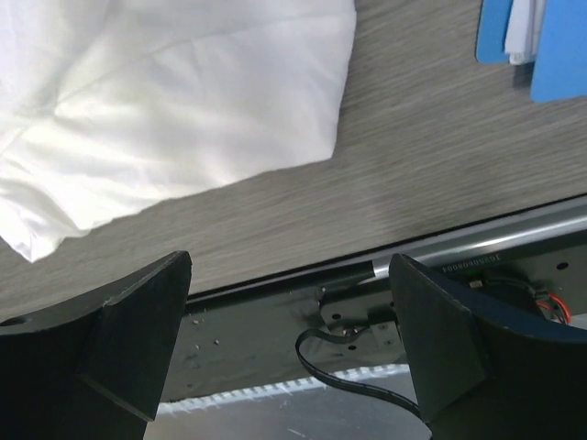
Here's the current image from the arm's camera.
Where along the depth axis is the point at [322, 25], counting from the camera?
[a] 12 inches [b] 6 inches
b
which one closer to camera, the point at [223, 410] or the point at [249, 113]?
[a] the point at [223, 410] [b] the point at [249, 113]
b
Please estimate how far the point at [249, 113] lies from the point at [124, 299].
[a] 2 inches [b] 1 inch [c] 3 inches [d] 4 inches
d
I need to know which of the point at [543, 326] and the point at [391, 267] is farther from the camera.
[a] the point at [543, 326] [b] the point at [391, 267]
b
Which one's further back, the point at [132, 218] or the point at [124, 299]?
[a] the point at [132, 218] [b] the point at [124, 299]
a
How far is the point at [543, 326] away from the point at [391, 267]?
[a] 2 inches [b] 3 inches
b
